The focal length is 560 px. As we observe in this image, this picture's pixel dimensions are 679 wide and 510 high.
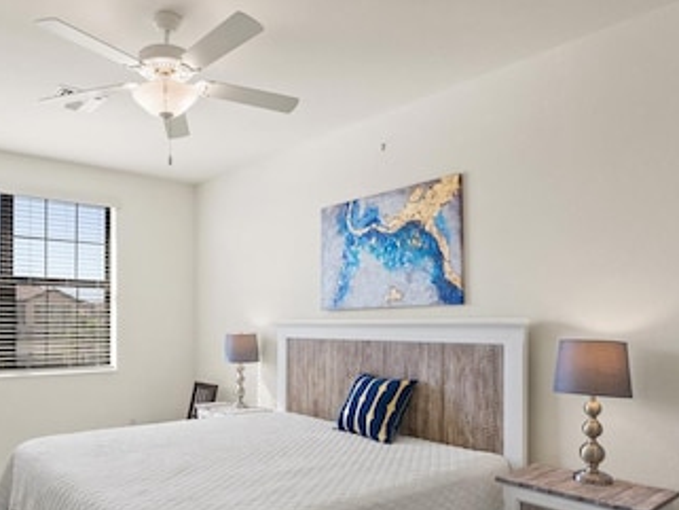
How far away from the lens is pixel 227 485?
2.22m

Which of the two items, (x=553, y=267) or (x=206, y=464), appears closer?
(x=206, y=464)

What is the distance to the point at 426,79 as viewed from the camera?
3.49 m

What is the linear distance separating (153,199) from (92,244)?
29.1 inches

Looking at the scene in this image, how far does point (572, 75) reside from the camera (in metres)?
3.18

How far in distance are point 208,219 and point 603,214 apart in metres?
3.49

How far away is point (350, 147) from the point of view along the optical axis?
4.18 metres

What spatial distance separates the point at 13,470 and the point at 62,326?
2.13 meters

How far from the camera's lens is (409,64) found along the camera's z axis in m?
3.27

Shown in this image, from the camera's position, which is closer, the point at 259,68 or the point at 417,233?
the point at 259,68

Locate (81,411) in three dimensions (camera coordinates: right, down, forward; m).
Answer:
(-2.25, 1.36, 4.48)

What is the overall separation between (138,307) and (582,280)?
3663mm

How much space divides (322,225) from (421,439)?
5.62 feet

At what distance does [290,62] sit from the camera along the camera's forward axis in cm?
310

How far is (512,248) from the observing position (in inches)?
130

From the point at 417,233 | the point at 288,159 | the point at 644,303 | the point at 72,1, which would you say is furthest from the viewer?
the point at 288,159

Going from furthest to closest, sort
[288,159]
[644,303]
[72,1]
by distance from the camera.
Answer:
[288,159], [644,303], [72,1]

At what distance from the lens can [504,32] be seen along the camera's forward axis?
3001 millimetres

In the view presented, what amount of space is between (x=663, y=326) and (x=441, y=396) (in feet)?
3.69

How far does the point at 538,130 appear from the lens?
328 centimetres

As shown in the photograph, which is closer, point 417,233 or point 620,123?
point 620,123

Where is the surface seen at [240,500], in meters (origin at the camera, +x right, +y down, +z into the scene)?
(-0.38, 0.94, 2.03)

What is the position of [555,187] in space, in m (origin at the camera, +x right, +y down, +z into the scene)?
(1.06, -0.32, 3.19)
